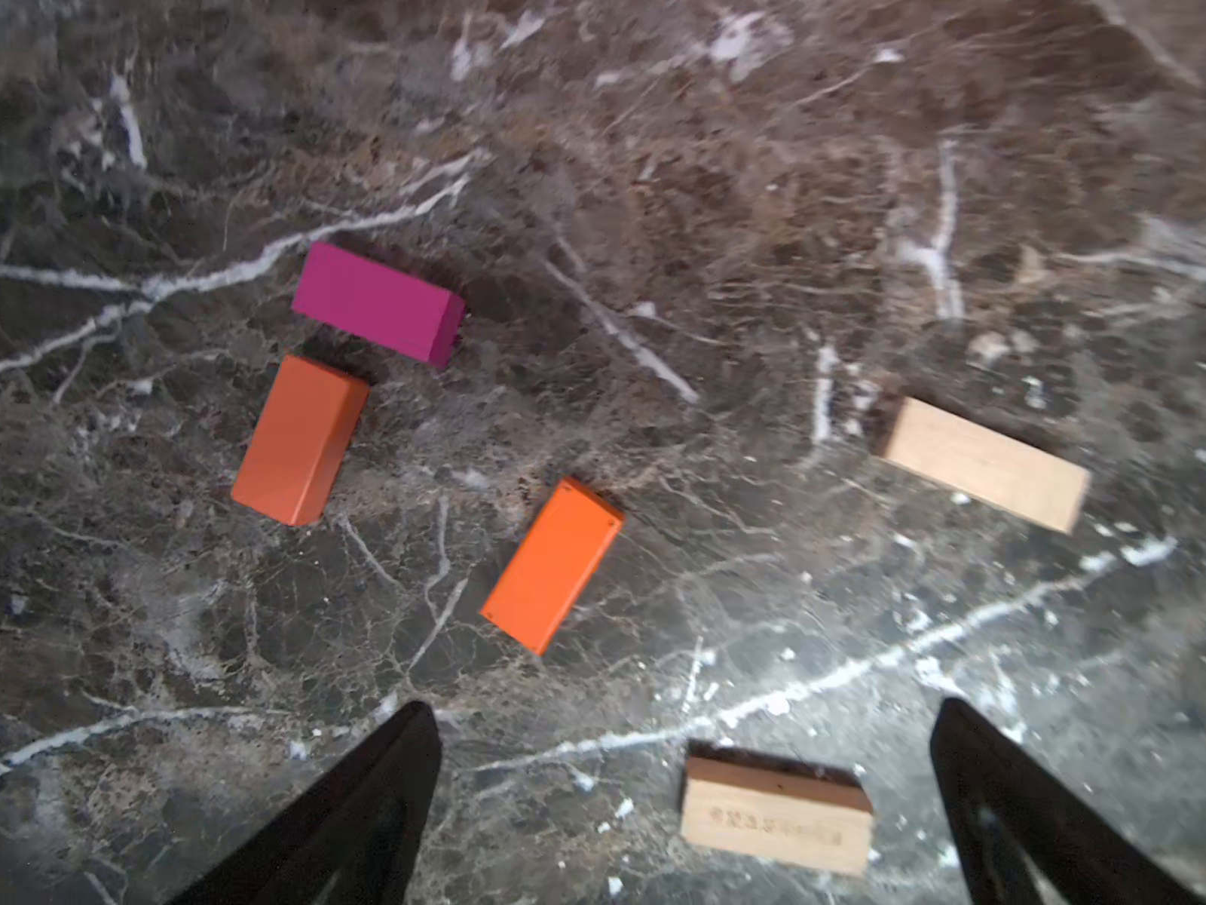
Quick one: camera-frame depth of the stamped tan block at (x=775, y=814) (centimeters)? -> Measured from the camera, the stamped tan block at (x=775, y=814) is 19.9 centimeters away.
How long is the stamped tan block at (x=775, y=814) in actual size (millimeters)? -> The overall length of the stamped tan block at (x=775, y=814) works out to 74 millimeters.
